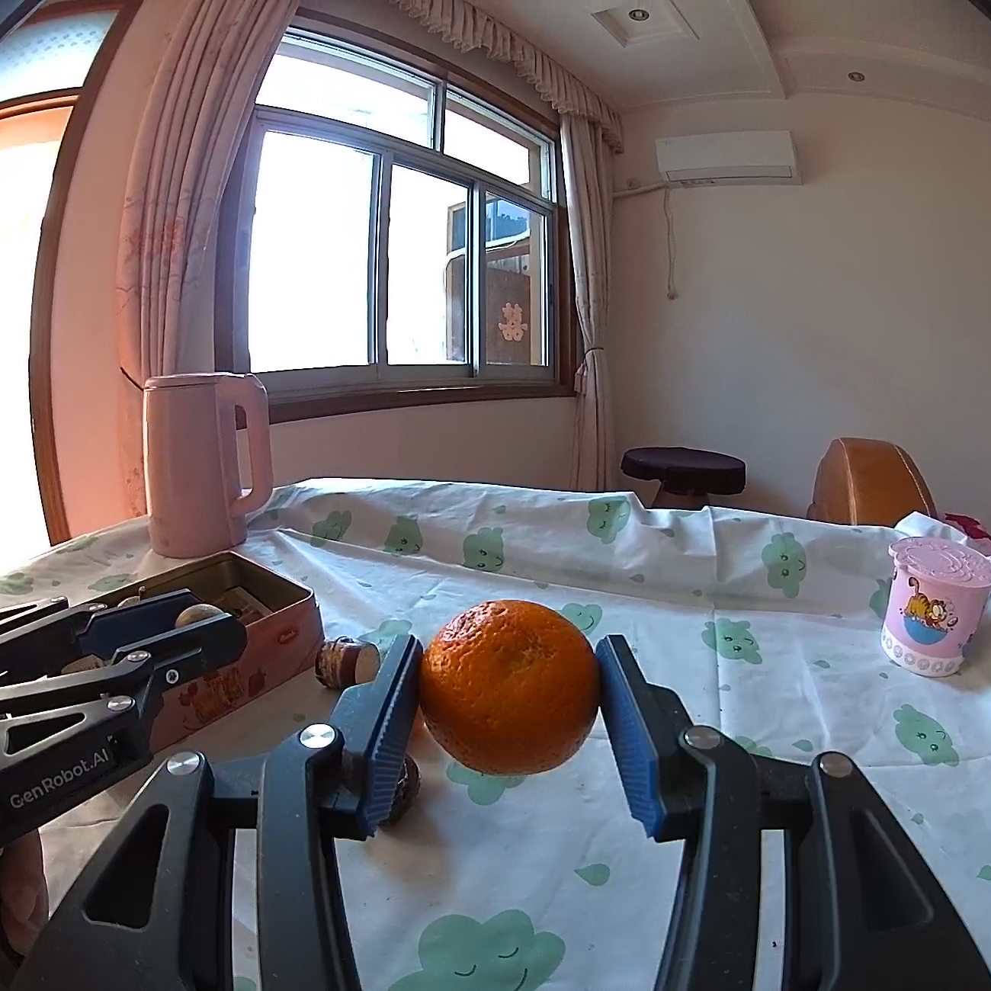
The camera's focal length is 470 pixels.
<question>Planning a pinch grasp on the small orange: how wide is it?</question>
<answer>about 4.2 centimetres</answer>
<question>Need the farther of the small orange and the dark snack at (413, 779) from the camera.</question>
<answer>the dark snack</answer>
